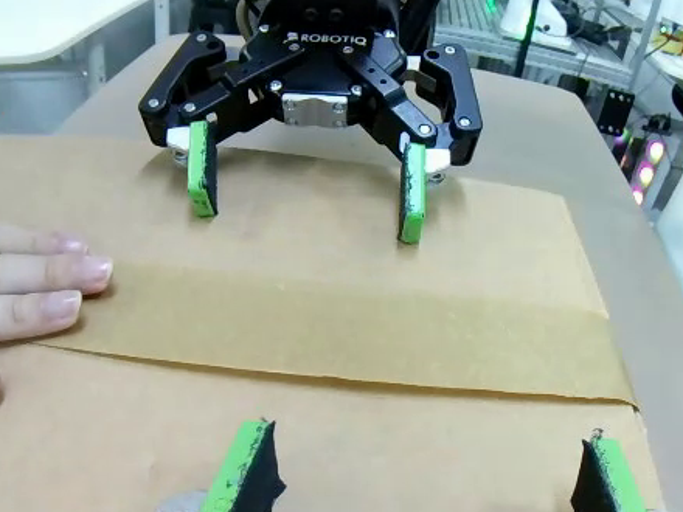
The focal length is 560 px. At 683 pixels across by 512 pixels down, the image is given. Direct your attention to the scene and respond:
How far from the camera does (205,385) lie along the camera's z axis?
169mm

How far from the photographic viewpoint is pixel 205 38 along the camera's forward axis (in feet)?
0.870

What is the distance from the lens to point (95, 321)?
187mm

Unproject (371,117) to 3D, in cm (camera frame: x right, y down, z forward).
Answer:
(1.4, -6.5, 25.9)

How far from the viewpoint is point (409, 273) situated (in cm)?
21.6

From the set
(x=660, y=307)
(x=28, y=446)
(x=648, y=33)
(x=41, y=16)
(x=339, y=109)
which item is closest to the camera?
(x=28, y=446)

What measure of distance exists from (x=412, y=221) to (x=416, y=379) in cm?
7.3

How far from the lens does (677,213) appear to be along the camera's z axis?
574 millimetres

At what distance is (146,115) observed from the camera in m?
0.241

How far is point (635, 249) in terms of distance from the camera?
1.458 feet

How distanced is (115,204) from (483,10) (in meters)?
1.803

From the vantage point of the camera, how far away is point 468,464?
0.150 meters

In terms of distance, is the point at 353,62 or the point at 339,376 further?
the point at 353,62

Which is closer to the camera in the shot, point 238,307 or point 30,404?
point 30,404

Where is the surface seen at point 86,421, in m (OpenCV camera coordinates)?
(-0.078, 0.048, 0.154)

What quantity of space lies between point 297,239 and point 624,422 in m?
0.143

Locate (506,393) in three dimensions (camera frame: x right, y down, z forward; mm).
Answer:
(53, 44, 172)

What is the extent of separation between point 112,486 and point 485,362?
0.123m

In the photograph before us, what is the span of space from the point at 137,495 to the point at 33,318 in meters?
0.081

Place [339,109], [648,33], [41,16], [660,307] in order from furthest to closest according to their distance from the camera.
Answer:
[648,33] → [41,16] → [660,307] → [339,109]

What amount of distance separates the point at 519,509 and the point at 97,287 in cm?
16.2

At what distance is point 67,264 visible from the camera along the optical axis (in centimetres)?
19.3

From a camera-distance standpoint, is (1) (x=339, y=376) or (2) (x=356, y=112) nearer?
(1) (x=339, y=376)
